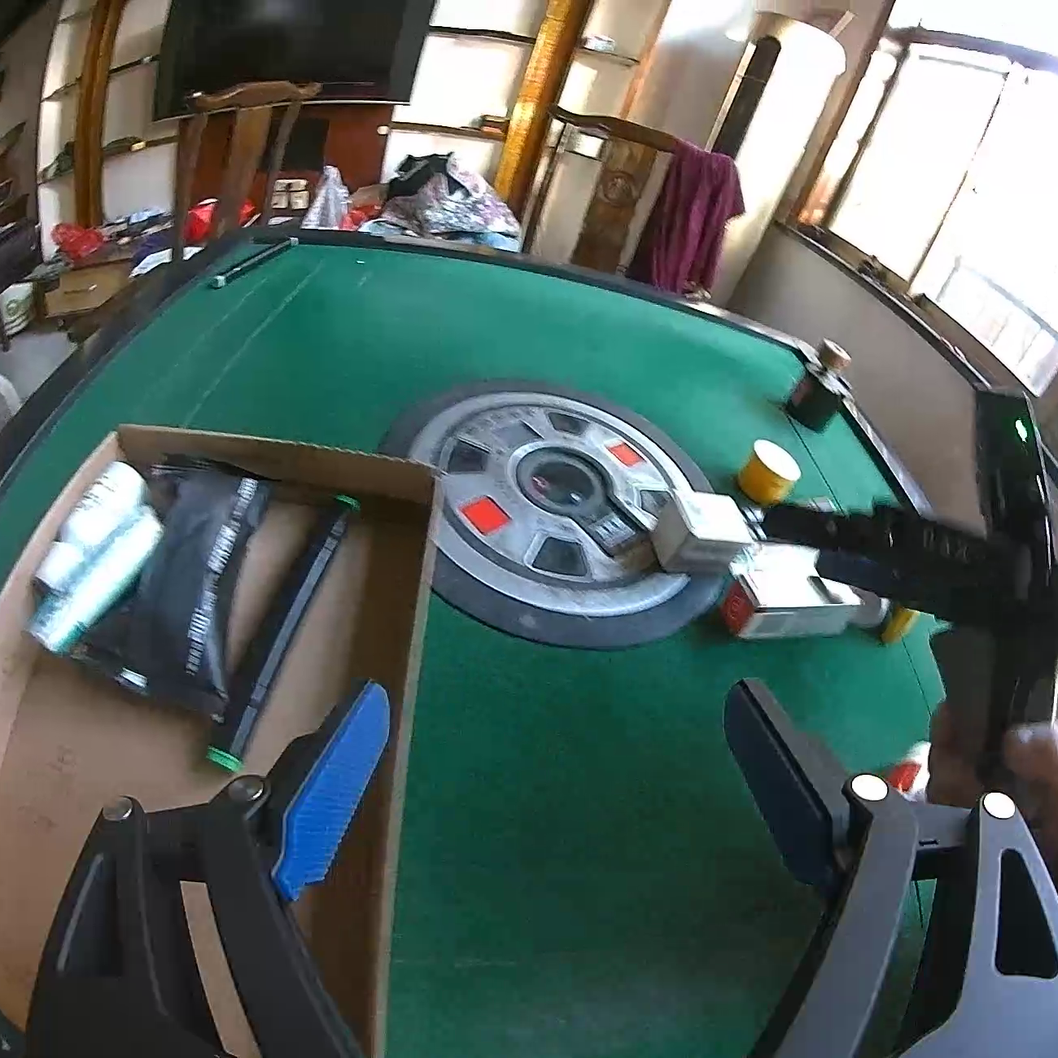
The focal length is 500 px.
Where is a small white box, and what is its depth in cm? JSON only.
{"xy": [701, 531], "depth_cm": 26.5}
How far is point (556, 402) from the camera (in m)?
0.368
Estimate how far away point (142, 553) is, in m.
0.149
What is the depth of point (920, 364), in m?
1.044
